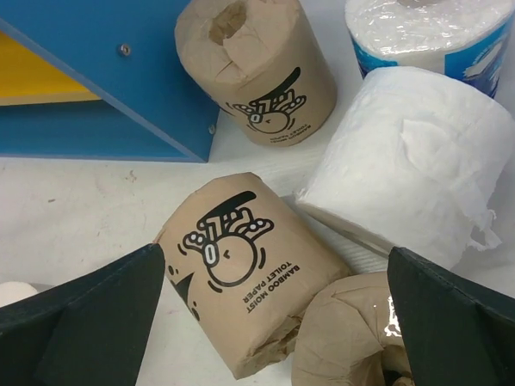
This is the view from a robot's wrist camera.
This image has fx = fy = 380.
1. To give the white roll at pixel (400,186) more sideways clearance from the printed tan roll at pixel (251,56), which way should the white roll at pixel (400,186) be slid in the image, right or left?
Right.
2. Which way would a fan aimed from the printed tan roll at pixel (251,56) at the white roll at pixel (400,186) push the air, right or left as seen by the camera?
Right.
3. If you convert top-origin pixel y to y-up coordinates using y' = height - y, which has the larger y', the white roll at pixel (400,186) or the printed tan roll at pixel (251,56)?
The printed tan roll.
